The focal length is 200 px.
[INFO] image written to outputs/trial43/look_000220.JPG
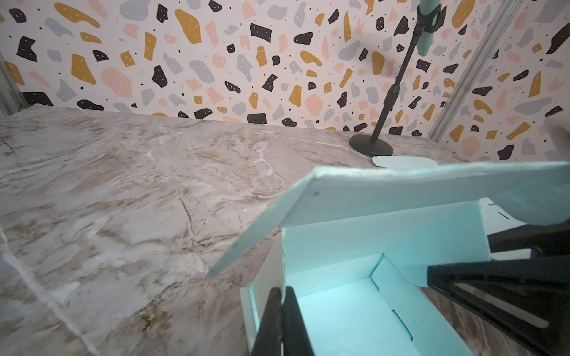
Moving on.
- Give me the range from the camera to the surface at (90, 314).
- Depth: 16.4 centimeters.
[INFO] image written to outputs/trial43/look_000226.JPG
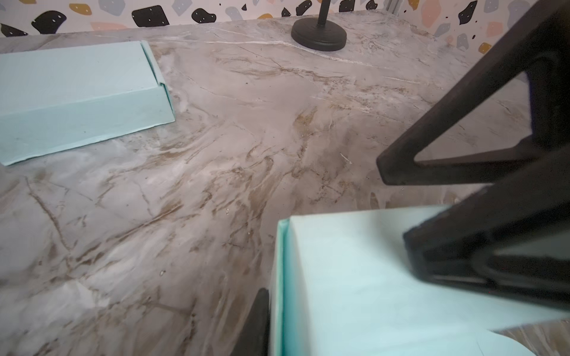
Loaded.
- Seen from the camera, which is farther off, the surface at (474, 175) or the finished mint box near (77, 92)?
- The finished mint box near (77, 92) sits farther back.
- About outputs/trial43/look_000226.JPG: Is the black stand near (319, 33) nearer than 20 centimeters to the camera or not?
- no
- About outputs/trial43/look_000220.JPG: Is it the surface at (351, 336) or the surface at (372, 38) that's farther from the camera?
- The surface at (372, 38), I'd say.
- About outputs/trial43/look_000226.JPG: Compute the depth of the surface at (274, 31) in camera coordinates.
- It's about 41.4 centimeters away.
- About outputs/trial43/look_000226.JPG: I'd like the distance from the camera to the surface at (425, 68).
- Looks like 39.2 centimeters.
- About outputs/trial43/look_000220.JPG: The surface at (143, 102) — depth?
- That's 49.7 centimeters.
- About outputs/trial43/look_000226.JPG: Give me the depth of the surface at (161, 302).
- About 13.8 centimeters.
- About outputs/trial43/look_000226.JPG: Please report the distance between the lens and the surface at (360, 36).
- Approximately 44.9 centimeters.
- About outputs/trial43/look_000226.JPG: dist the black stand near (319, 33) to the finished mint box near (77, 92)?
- Looks like 38.6 centimeters.
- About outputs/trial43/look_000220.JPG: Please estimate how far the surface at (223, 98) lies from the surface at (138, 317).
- 49.2 centimeters
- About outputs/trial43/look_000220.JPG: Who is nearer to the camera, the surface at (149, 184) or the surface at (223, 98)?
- The surface at (149, 184), I think.
